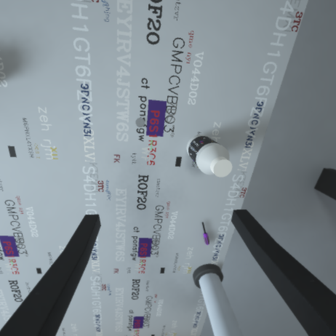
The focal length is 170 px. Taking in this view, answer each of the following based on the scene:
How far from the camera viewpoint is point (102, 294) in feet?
1.740

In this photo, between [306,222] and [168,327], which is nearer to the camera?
[168,327]

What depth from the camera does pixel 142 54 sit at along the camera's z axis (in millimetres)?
303

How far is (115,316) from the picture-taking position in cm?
58.0

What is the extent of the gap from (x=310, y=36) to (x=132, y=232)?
1.369 m

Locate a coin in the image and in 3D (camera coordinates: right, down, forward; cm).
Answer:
[139,122], at (-5.9, -9.2, 34.6)

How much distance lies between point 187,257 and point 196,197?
20.2cm

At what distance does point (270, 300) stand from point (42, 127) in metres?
2.588

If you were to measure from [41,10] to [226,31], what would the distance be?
0.309 meters

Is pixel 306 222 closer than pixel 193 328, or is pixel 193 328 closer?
pixel 193 328

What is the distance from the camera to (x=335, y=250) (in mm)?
1757

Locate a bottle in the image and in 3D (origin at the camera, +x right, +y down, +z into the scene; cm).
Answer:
(209, 155), at (6.6, -2.0, 29.0)

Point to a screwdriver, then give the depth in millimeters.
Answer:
(205, 236), 475 millimeters

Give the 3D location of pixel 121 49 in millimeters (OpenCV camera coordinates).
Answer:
(-84, -207, 295)

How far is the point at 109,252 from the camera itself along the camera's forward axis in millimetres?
468

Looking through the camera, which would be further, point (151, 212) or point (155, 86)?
point (151, 212)

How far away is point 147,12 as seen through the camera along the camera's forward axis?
11.09 inches

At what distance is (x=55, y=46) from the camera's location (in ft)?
0.915

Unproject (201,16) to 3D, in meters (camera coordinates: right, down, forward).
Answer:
(0.055, -0.258, 0.296)

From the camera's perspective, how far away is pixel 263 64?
34.0cm
